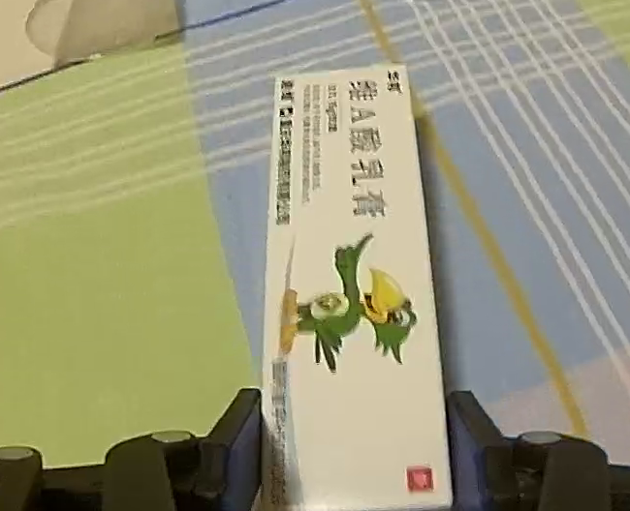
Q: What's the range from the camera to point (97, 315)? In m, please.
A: 0.201
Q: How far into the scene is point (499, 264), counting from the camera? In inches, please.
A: 7.6
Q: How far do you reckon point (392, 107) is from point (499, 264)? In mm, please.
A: 52
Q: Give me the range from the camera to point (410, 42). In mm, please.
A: 244
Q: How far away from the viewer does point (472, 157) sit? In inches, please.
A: 8.4
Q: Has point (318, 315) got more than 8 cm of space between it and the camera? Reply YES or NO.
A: YES
